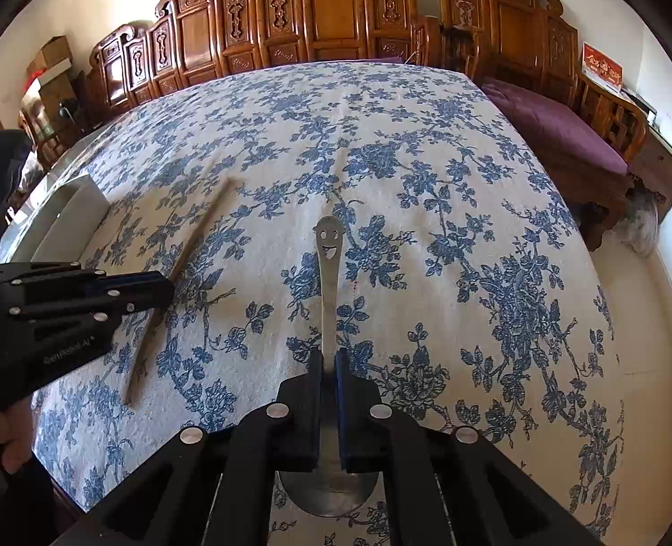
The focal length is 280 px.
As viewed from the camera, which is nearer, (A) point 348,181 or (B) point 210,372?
(B) point 210,372

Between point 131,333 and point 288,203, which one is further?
point 288,203

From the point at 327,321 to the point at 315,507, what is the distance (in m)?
0.083

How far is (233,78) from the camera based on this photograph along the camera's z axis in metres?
0.520

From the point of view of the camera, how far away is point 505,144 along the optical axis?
0.257 meters

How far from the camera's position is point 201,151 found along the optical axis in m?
0.285

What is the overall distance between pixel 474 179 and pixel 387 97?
0.709ft

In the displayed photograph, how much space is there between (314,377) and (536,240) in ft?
0.630

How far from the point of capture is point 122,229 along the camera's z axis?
217 mm

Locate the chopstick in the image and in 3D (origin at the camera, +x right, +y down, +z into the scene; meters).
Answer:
[195,242], at (-0.109, -0.025, 0.194)

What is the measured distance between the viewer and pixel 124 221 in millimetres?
224

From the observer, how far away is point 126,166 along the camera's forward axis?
315 millimetres

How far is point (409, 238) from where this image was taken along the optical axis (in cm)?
17.7

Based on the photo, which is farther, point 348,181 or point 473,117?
point 473,117

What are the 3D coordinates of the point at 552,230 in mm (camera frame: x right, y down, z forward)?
(182, -38, 178)

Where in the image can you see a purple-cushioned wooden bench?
(566,126)

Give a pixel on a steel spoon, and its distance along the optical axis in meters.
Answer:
(329, 273), 0.137 meters

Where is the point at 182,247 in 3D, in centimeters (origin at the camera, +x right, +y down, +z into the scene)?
(-11.9, -2.1, 19.1)

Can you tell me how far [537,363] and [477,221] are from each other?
11.0 centimetres

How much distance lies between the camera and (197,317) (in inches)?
6.12
